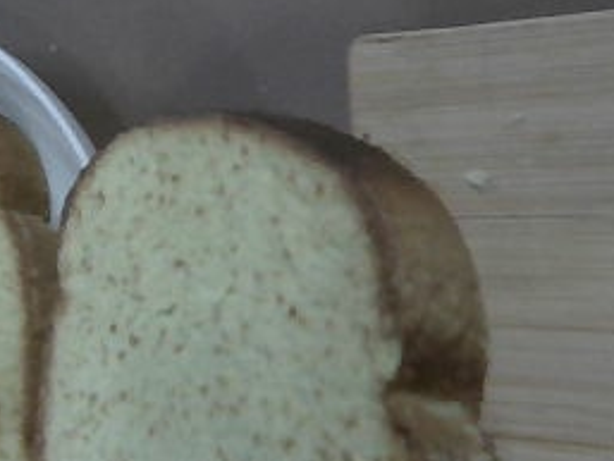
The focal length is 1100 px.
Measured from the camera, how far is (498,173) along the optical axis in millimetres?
230

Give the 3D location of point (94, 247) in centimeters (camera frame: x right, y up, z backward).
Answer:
(-3.0, -0.2, -15.9)

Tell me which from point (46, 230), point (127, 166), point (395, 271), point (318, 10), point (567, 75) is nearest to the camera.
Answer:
point (395, 271)

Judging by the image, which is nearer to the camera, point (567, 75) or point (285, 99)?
point (567, 75)

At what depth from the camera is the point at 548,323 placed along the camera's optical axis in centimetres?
22.0

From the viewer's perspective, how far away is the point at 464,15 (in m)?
0.252

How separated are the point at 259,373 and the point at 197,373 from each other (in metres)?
0.011

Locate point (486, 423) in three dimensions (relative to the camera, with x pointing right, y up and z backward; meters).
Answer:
(0.036, -0.039, -0.228)

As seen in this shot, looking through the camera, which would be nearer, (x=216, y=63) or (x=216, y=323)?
(x=216, y=323)

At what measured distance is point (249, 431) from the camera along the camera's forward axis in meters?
0.138

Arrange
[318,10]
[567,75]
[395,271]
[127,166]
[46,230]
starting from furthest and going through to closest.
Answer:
[46,230]
[318,10]
[567,75]
[127,166]
[395,271]

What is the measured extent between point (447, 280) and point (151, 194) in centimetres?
4.5

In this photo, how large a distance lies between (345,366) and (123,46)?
0.628 feet

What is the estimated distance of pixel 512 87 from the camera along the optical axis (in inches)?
8.98

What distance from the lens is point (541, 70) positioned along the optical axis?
0.739ft

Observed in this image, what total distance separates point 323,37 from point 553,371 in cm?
10.0

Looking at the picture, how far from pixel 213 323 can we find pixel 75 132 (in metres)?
0.144

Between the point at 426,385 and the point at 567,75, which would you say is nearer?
the point at 426,385

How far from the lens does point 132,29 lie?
29.8 centimetres

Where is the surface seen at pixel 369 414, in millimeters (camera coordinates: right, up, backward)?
(7, -20, -126)

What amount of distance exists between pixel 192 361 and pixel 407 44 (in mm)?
116

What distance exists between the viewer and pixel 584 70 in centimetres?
22.1

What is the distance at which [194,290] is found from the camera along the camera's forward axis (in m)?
0.145
